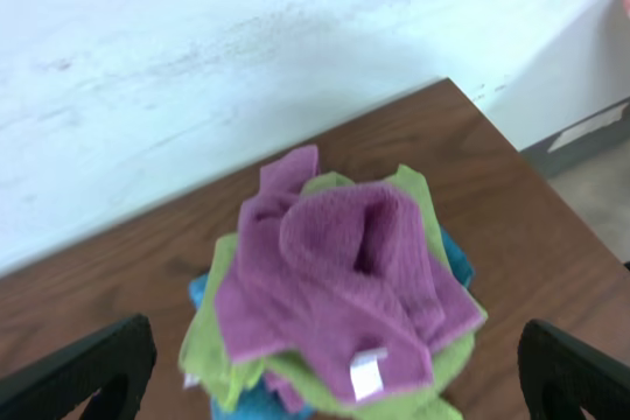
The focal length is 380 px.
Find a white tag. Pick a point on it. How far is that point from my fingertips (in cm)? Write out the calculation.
Where the fingertips would meet: at (331, 347), depth ≈ 9.5 cm
White tag: at (363, 369), depth ≈ 24.2 cm
Ahead = object depth - fingertip depth = 24.2 - 9.5 = 14.7 cm
Right of the fingertips ≈ 2.0 cm
Down from the fingertips ≈ 6.8 cm
Total distance = sqrt(ahead^2 + right^2 + down^2) = sqrt(14.7^2 + 2.0^2 + 6.8^2) = 16.3 cm
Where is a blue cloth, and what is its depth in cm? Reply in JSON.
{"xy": [259, 398], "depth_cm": 29.5}
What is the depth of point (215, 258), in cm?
29.0
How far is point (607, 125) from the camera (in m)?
1.083
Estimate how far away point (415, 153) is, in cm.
42.4
